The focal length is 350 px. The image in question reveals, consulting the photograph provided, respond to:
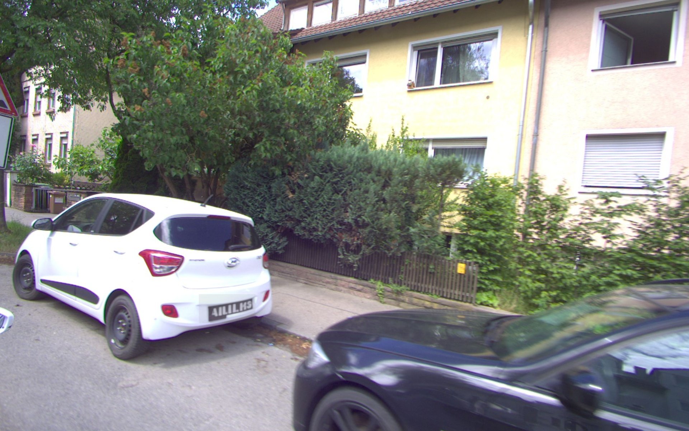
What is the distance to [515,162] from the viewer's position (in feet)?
30.1

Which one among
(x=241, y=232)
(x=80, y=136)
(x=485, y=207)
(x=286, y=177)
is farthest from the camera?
(x=80, y=136)

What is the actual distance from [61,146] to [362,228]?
21623 millimetres

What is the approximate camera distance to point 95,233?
3.88 meters

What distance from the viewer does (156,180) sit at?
11.6m

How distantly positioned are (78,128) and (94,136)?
807 mm

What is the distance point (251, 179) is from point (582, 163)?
24.9 feet

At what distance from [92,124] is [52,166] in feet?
10.3

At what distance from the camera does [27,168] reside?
17.2 metres

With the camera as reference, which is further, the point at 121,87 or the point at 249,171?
the point at 249,171

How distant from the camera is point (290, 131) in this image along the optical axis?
243 inches

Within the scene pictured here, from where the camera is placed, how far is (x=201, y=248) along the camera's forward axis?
3.61 m

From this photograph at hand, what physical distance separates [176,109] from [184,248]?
278cm

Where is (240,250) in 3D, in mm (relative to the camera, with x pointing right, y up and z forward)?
(-1140, -266, 3844)

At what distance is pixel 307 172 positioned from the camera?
6.73 m

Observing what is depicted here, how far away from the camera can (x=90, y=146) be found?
19.4m

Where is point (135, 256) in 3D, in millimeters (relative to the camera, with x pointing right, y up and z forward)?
(-1977, -286, 3332)

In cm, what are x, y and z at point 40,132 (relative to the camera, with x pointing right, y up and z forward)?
(-1845, 539, 2138)

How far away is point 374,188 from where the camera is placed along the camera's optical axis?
5.83 m

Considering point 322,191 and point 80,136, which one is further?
point 80,136

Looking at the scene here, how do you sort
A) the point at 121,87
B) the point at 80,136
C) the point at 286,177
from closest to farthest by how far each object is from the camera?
the point at 121,87 → the point at 286,177 → the point at 80,136

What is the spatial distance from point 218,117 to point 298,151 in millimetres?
1492

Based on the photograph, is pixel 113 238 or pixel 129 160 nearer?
pixel 113 238
